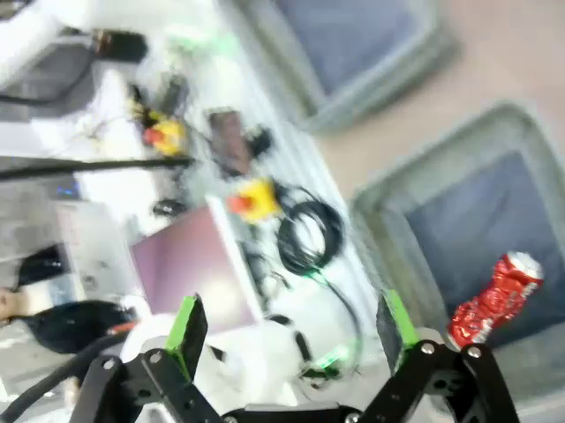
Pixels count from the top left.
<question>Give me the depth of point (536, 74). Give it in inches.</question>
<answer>9.4 inches.</answer>
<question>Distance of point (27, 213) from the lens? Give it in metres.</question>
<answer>1.540 metres.</answer>
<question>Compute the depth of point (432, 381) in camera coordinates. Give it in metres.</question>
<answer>0.089 metres.</answer>
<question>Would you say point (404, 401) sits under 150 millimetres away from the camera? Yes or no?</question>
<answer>Yes.</answer>
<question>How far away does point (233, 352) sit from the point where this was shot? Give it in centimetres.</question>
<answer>44.6 centimetres.</answer>
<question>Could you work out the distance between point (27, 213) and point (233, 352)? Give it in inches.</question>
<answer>74.2 inches.</answer>
